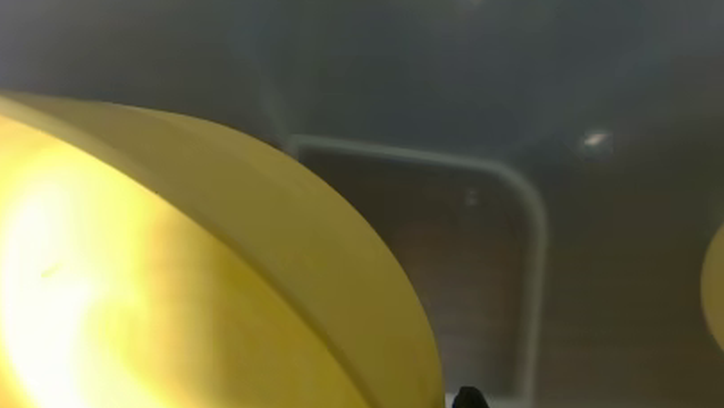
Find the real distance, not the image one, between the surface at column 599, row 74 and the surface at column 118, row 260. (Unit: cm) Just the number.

14.7

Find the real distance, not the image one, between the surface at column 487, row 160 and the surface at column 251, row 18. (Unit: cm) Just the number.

7.9

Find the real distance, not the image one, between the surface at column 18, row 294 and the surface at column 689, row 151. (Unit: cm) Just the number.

18.8

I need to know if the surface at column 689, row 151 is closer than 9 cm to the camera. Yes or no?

No

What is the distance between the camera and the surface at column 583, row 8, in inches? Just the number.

7.1

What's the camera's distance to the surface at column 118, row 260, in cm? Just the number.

12.7

